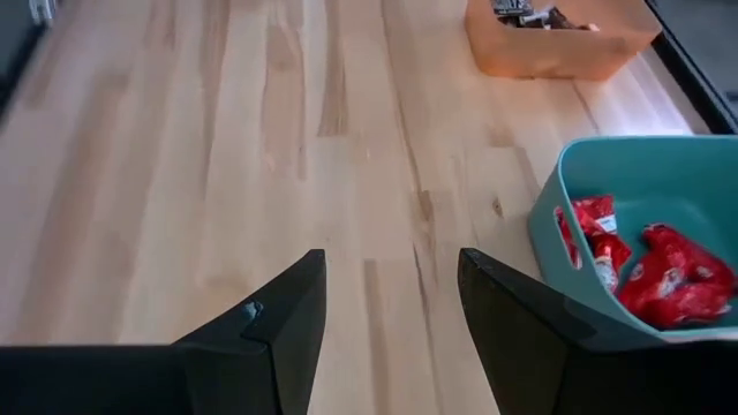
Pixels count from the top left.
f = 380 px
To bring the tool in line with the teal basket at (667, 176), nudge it right.
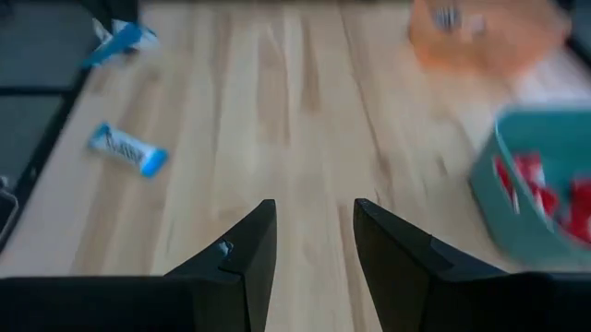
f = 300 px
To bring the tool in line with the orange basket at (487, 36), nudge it right.
